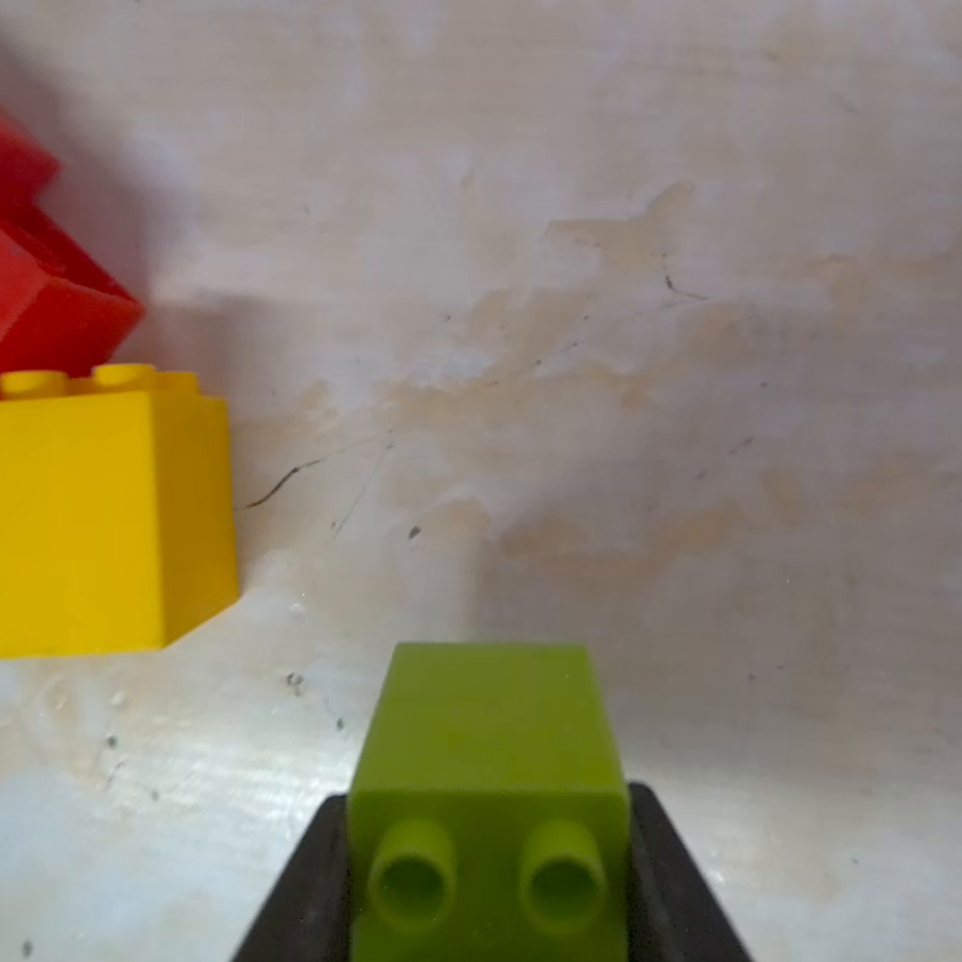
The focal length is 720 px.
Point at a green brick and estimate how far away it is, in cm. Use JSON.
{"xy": [491, 799], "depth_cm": 8.1}
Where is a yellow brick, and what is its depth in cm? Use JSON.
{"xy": [91, 460], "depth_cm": 11.6}
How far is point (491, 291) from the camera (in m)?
0.144
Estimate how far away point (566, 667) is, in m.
0.113
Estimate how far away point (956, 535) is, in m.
0.140
